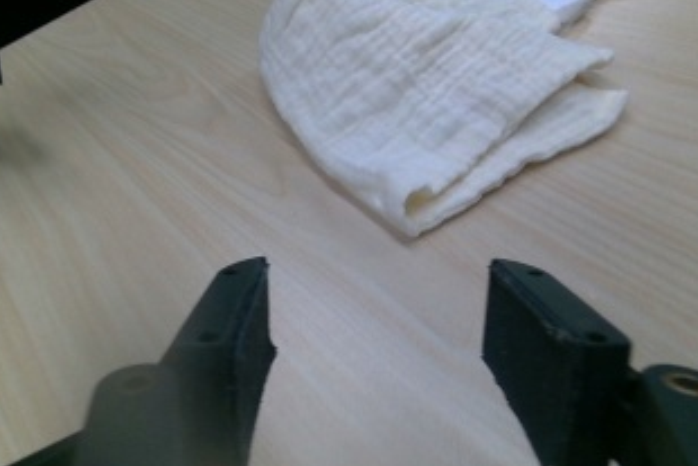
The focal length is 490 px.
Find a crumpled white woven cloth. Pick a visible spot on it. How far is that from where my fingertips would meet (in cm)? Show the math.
Where the fingertips would meet: pixel (373, 302), depth ≈ 11.2 cm
Crumpled white woven cloth: pixel (433, 102), depth ≈ 22.6 cm
Ahead = object depth − fingertip depth = 22.6 − 11.2 = 11.4 cm
Right of the fingertips ≈ 3.7 cm
Down from the fingertips ≈ -8.4 cm
Distance = √(ahead² + right² + down²) = √(11.4² + 3.7² + (-8.4)²) = 14.6 cm
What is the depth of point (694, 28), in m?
0.24
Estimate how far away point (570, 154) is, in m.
0.21
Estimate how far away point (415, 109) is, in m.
0.23
